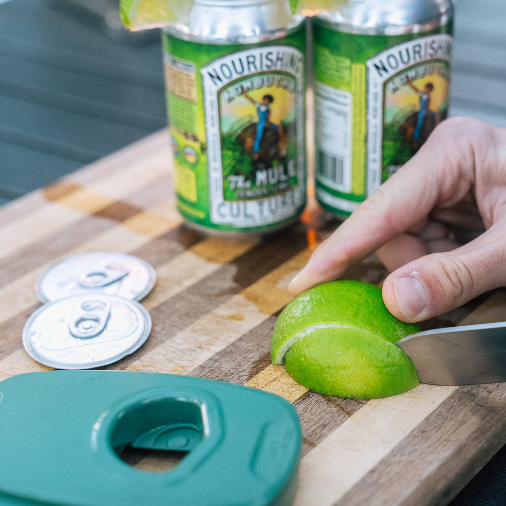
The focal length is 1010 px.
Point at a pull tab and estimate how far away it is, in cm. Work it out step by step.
Pixel: (103, 274)
Endpoints: (79, 281), (128, 266)
Span in pixels = sqrt((128 - 79)^2 + (281 - 266)^2) = 51 px
Physical span ≈ 2.2 cm
Depth = focal length * physical span / span in pixels = 1010 * 2.2 / 51 = 43.6 cm
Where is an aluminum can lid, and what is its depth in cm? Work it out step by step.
Pixel: (85, 330)
Endpoints: (22, 339), (150, 321)
Span in pixels = sqrt((150 - 22)^2 + (339 - 321)^2) = 129 px
Physical span ≈ 5.0 cm
Depth = focal length * physical span / span in pixels = 1010 * 5.0 / 129 = 39.1 cm
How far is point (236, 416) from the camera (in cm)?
33.6
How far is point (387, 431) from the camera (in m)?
0.351
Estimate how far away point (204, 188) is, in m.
0.438
